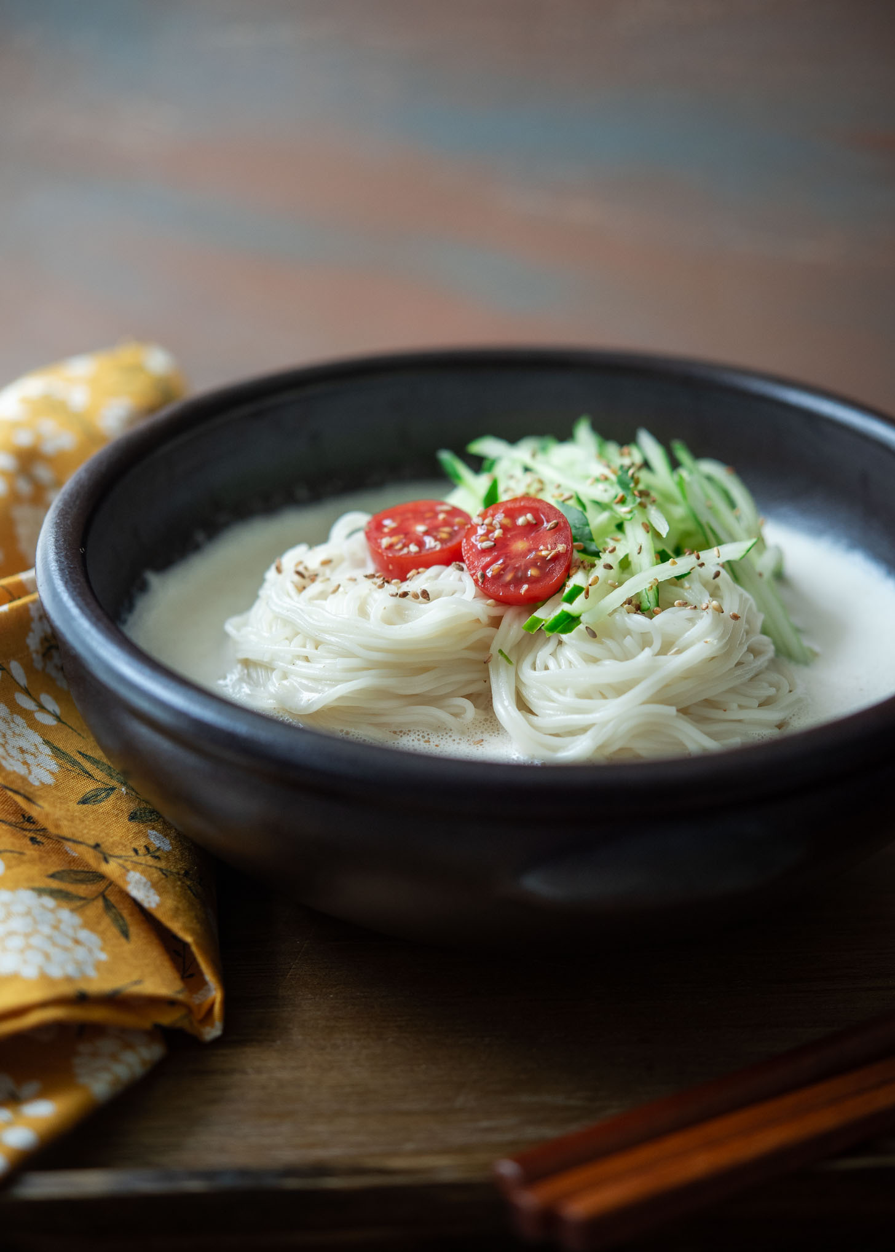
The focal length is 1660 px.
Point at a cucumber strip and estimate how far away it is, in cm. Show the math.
Position in the image: (661, 577)
Edges: (546, 628), (753, 540)
Size in pixels = sqrt((753 - 546)^2 + (628 - 540)^2) = 225 px
Physical size ≈ 5.0 cm
Distance from the camera = focal length * physical size / size in pixels = 1660 * 5.0 / 225 = 36.9 cm
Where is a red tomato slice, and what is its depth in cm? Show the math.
Position in the image: (519, 550)
Edges: (476, 583), (563, 516)
Size in pixels = sqrt((563 - 476)^2 + (583 - 516)^2) = 110 px
Physical size ≈ 2.4 cm
Distance from the camera = focal length * physical size / size in pixels = 1660 * 2.4 / 110 = 36.2 cm
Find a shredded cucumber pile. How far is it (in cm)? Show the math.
Position in the image: (632, 522)
Edges: (439, 452), (810, 652)
Size in pixels = sqrt((810 - 439)^2 + (652 - 452)^2) = 421 px
Physical size ≈ 10.0 cm
Distance from the camera = focal length * physical size / size in pixels = 1660 * 10.0 / 421 = 39.4 cm
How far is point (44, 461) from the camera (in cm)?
44.9
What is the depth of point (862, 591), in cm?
42.0
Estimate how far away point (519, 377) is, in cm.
47.2
